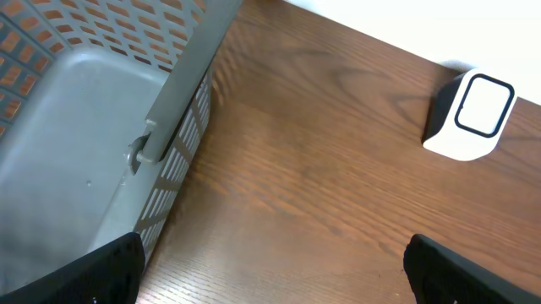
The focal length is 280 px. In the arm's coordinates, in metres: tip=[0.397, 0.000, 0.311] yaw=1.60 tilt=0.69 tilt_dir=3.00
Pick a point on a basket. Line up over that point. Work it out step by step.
Basket: at (85, 111)
Going straight down, the gripper lands at: (240, 222)
Gap right in the image ~ -0.229 m
Gap up in the image ~ 0.155 m
Image right, in the arm's axes = (cos(yaw), sin(yaw)) = (cos(1.60), sin(1.60)) = (-0.029, 1.000)
Image up, in the arm's axes = (-sin(yaw), cos(yaw)) = (-1.000, -0.029)
Move = gap right * image right + gap up * image up = -0.229 * (-0.029, 1.000) + 0.155 * (-1.000, -0.029) = (-0.148, -0.233) m
Goal = tip + move = (0.397, 0.000) + (-0.148, -0.233) = (0.249, -0.233) m
Distance to move = sqrt((-0.148)**2 + (-0.233)**2) = 0.276 m
Lined up to begin with (within 0.02 m)? 0.276 >= 0.02, so no
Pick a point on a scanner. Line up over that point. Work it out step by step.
Scanner: at (469, 116)
Going straight down, the gripper lands at: (240, 222)
Gap right in the image ~ 0.330 m
Gap up in the image ~ 0.158 m
Image right, in the arm's axes = (cos(yaw), sin(yaw)) = (cos(1.60), sin(1.60)) = (-0.029, 1.000)
Image up, in the arm's axes = (-sin(yaw), cos(yaw)) = (-1.000, -0.029)
Move = gap right * image right + gap up * image up = 0.330 * (-0.029, 1.000) + 0.158 * (-1.000, -0.029) = (-0.168, 0.325) m
Goal = tip + move = (0.397, 0.000) + (-0.168, 0.325) = (0.229, 0.325) m
Distance to move = sqrt((-0.168)**2 + 0.325**2) = 0.366 m
Lined up to begin with (within 0.02 m)? 0.366 >= 0.02, so no
